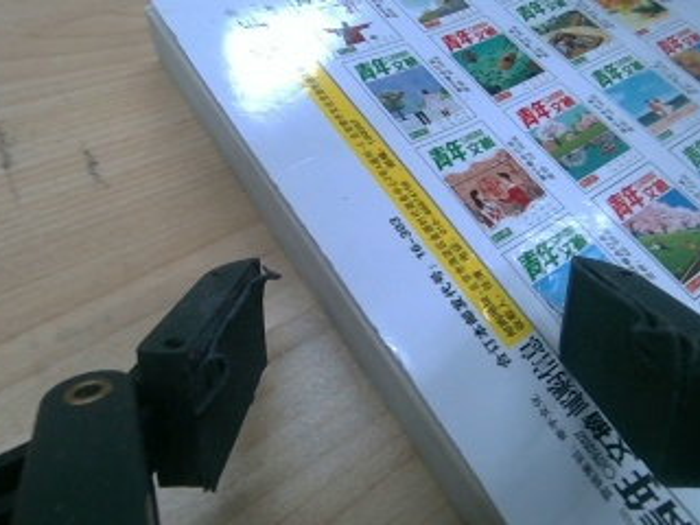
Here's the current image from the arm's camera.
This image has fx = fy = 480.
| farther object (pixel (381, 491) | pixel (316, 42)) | Pixel (316, 42) |
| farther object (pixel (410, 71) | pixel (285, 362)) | Pixel (410, 71) |
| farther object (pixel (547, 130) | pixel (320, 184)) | Pixel (547, 130) |
